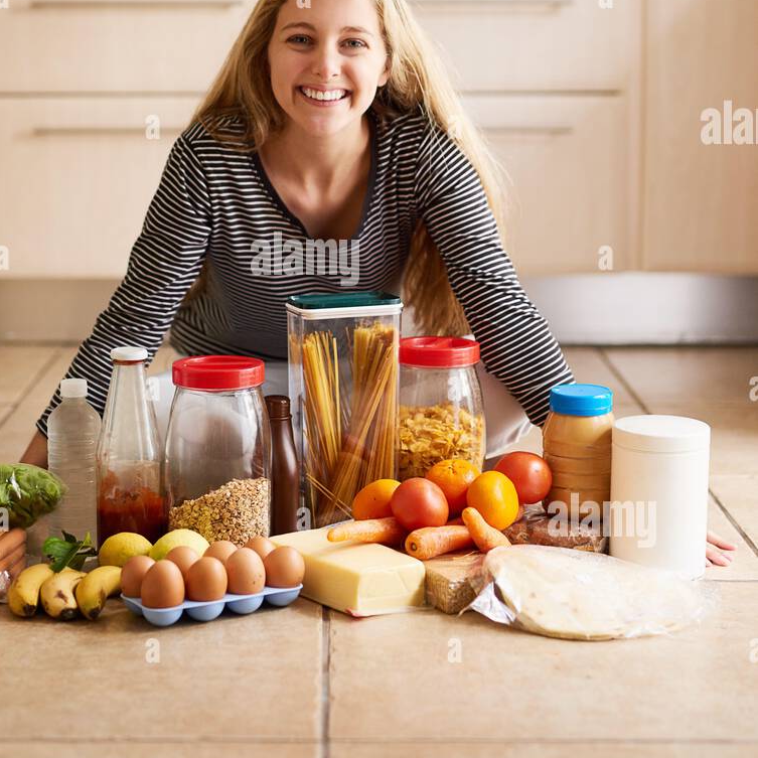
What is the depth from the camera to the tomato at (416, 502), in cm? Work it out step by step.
Edge pixels: (390, 505), (448, 505)
Physical span across the line of sight: about 6.9 cm
Apparent span = 448 - 390 = 58 px
Focal length: about 1480 px
Distance = focal length * physical span / apparent span = 1480 * 6.9 / 58 = 176.1 cm
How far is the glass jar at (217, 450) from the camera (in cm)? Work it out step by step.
Edge pixels: (211, 356), (211, 544)
Physical span across the line of sight: about 22.4 cm
Apparent span = 544 - 356 = 188 px
Distance = focal length * physical span / apparent span = 1480 * 22.4 / 188 = 176.3 cm
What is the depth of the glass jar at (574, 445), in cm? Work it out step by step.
Edge pixels: (574, 382), (568, 507)
Physical span across the line of sight: about 15.2 cm
Apparent span = sqrt((574 - 568)^2 + (507 - 382)^2) = 125 px
Distance = focal length * physical span / apparent span = 1480 * 15.2 / 125 = 180.0 cm
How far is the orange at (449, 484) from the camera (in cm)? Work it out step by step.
Edge pixels: (433, 466), (462, 512)
Physical span across the line of sight: about 6.7 cm
Apparent span = sqrt((462 - 433)^2 + (512 - 466)^2) = 54 px
Distance = focal length * physical span / apparent span = 1480 * 6.7 / 54 = 183.6 cm
